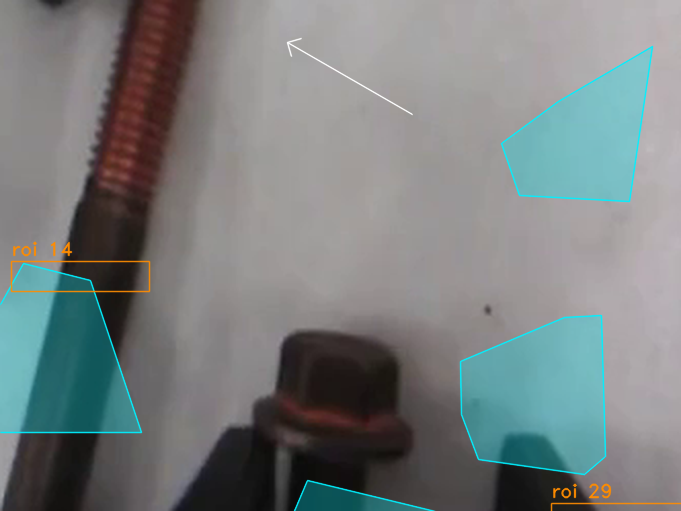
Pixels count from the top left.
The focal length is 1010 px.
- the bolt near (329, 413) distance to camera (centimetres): 11.1
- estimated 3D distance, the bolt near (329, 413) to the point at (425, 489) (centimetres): 2.0
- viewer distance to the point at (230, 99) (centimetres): 12.2
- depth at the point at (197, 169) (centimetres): 12.3
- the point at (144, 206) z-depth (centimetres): 11.9
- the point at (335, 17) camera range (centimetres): 12.0
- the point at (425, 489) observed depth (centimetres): 12.3
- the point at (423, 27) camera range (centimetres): 11.9
